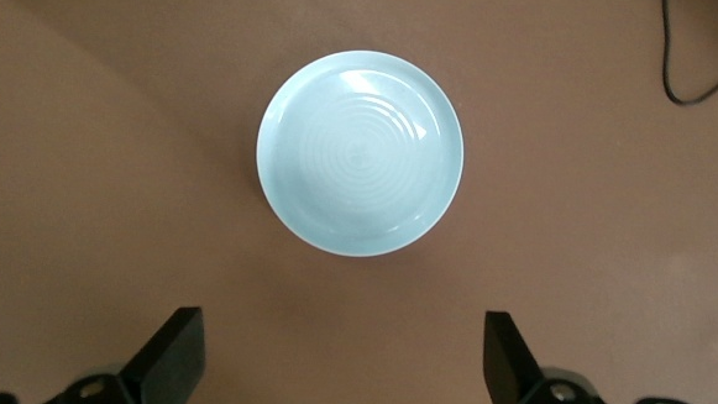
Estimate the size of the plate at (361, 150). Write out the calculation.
True size ≈ 18.7 cm
Opposite edges: (360, 51), (360, 256)
Size in pixels = 256 - 51 = 205 px
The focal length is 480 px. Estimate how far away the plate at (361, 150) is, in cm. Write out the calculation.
Distance = focal length * true size / size in pixels = 480 * 18.7 / 205 = 43.8 cm
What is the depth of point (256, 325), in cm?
45.3
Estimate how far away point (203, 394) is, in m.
0.45
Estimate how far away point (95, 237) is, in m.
0.43
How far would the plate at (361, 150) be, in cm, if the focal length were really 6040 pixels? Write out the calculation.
Distance = focal length * true size / size in pixels = 6040 * 18.7 / 205 = 551.0 cm
